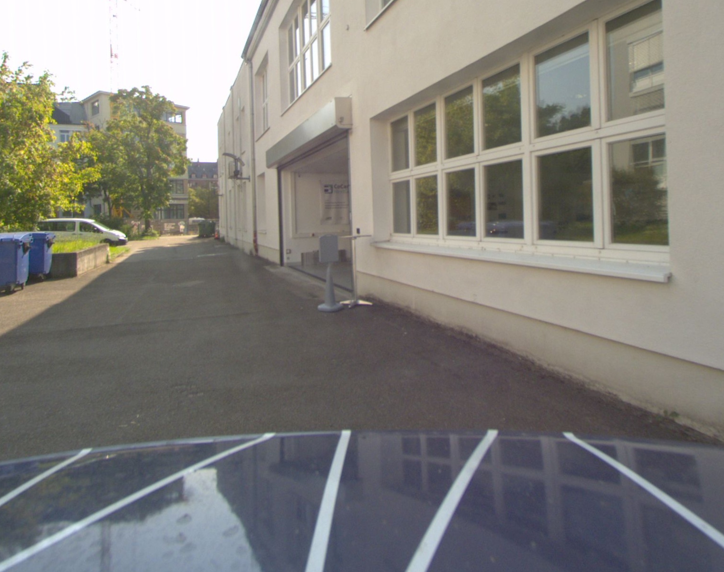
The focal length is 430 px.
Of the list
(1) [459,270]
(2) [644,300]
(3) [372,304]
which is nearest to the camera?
(2) [644,300]

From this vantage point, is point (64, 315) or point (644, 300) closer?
point (644, 300)

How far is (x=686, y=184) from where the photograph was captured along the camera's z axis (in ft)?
8.92

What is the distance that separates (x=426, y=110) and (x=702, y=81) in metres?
3.78

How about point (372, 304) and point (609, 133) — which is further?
point (372, 304)

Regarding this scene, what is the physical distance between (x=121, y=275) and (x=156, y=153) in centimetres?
2949

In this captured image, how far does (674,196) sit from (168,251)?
80.2ft

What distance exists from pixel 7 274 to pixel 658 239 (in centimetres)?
1164

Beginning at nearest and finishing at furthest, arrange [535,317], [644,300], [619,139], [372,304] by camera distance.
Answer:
[644,300]
[619,139]
[535,317]
[372,304]

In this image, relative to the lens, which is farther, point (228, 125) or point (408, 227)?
point (228, 125)

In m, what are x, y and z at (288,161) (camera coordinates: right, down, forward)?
(-1.96, -3.23, 10.87)

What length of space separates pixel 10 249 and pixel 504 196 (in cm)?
1082

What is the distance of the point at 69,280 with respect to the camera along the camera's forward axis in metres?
12.0

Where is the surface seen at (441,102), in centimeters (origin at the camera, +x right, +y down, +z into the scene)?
(106, -244, 551)

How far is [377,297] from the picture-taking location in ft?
24.2

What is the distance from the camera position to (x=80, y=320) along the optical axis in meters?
7.49

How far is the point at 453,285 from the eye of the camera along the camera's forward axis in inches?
203

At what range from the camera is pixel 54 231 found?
919 inches

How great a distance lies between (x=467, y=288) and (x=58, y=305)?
8427mm

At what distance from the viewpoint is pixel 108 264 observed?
17.0 m

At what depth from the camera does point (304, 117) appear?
10203 mm

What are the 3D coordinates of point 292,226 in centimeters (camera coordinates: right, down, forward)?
(-230, -195, 1386)

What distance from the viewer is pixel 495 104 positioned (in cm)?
506
